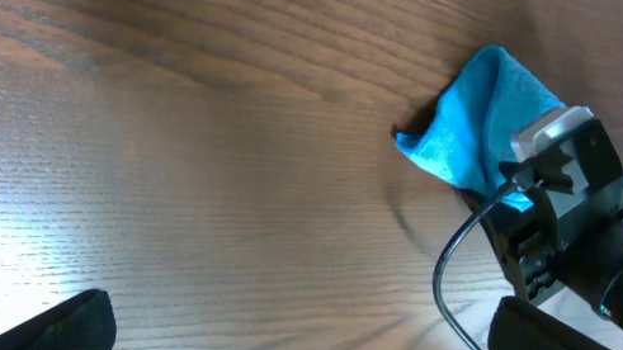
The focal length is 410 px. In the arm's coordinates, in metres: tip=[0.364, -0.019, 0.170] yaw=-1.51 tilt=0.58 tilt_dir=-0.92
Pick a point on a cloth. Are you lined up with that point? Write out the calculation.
Cloth: at (496, 98)
Spot straight below the gripper: (155, 183)
Error right in the image ≈ 0.275 m
Error up in the image ≈ 0.055 m
Image right, in the arm's axes = (cos(yaw), sin(yaw)) = (cos(-1.51), sin(-1.51)) = (0.061, -0.998)
Image up, in the arm's axes = (-sin(yaw), cos(yaw)) = (0.998, 0.061)
Move = error right * image right + error up * image up = 0.275 * (0.061, -0.998) + 0.055 * (0.998, 0.061) = (0.072, -0.271) m
New position = tip + move = (0.364, -0.019) + (0.072, -0.271) = (0.436, -0.290) m
Length of the move = sqrt(0.072^2 + (-0.271)^2) = 0.280 m
Lined up (within 0.02 m)? 0.280 >= 0.02, so no
